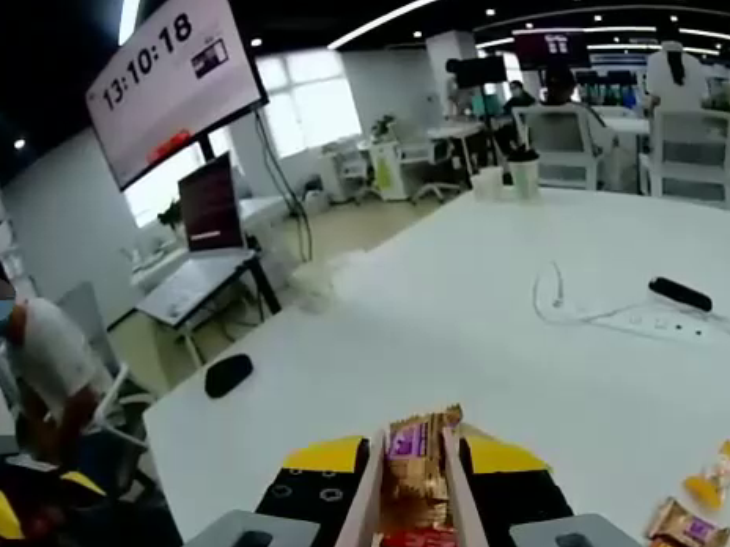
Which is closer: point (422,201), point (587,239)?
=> Point (587,239)
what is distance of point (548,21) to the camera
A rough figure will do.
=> Around 3.9m
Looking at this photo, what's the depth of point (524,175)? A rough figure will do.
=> Around 0.8m
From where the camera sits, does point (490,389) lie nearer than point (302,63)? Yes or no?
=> Yes
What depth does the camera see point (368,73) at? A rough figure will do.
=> Around 5.0m
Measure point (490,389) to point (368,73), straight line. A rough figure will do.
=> Around 5.9m
